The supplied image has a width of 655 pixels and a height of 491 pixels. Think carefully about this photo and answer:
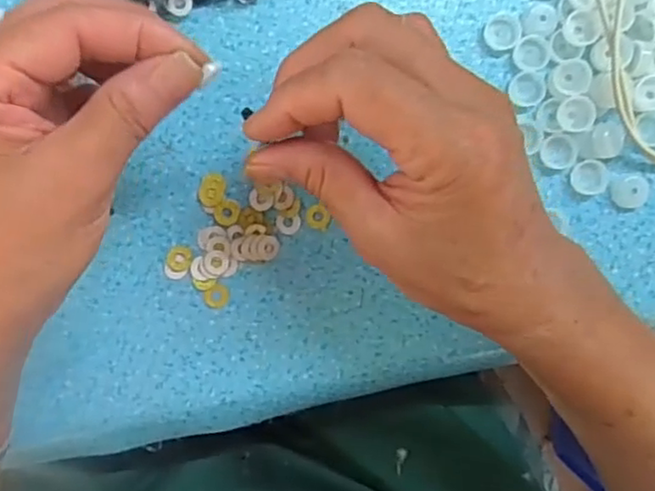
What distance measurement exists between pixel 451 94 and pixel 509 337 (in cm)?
9.2

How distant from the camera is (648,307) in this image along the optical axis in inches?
12.99

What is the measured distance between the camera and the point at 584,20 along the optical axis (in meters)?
0.31

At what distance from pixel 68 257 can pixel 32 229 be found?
0.052 feet

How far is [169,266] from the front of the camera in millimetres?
305

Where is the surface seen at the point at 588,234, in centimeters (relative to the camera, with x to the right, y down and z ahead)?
(12.6, -0.6, 32.5)

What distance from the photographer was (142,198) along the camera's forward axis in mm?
303

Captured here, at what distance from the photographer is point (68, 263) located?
0.682 ft

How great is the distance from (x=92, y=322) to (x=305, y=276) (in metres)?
0.10

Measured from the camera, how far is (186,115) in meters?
0.30

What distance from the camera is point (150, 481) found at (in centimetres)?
39.6

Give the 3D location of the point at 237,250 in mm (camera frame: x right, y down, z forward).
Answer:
(-43, 2, 304)

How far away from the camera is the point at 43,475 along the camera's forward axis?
394mm

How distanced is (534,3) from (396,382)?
0.629 feet

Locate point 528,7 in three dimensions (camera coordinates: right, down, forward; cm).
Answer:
(9.3, -11.2, 31.1)

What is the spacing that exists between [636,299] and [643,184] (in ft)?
0.18

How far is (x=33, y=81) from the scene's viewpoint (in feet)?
0.66
